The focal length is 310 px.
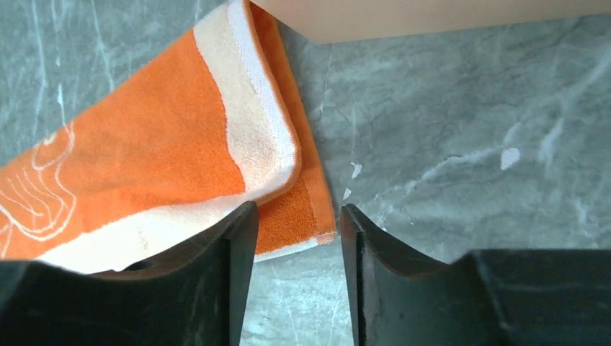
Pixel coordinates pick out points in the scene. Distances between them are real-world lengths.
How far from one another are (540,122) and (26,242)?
50.3 cm

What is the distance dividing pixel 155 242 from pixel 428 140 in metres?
0.225

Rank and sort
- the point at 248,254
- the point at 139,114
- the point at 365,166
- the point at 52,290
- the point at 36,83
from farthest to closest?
the point at 36,83 → the point at 139,114 → the point at 365,166 → the point at 248,254 → the point at 52,290

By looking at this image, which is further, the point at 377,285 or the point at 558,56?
the point at 558,56

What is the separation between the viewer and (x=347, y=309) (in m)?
0.191

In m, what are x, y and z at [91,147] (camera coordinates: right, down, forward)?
(-0.197, -0.022, 0.277)

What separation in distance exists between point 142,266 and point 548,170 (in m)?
0.166

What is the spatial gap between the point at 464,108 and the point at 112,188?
0.924 feet

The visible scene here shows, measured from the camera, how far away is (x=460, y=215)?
16.1cm

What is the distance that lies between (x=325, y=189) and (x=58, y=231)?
315 millimetres

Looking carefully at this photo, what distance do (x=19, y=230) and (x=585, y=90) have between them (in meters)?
0.534

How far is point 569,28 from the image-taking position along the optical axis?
137 mm

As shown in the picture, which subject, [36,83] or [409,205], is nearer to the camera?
[409,205]

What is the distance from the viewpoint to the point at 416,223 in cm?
17.1

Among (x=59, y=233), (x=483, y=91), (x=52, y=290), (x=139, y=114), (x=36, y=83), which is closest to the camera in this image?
(x=52, y=290)

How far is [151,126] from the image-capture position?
24.7cm

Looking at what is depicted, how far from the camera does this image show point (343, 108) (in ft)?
0.615

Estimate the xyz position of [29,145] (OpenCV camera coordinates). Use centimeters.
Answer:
(-33.6, -3.1, 37.0)

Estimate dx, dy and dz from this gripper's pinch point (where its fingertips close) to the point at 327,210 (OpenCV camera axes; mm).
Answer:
(16, 5, 42)

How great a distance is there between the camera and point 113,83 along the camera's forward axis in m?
0.289

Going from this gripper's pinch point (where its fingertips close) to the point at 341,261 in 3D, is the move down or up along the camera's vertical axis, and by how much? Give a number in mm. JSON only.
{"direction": "down", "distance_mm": 36}

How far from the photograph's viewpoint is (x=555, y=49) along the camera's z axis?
0.140m

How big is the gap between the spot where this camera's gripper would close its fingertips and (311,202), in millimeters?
45

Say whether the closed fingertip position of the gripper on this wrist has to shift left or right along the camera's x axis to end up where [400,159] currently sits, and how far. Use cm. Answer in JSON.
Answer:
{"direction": "right", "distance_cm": 5.5}

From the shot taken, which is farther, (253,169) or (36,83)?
(36,83)

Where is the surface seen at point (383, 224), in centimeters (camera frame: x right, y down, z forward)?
(4.2, 3.0, 17.9)

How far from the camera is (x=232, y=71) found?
20.1 cm
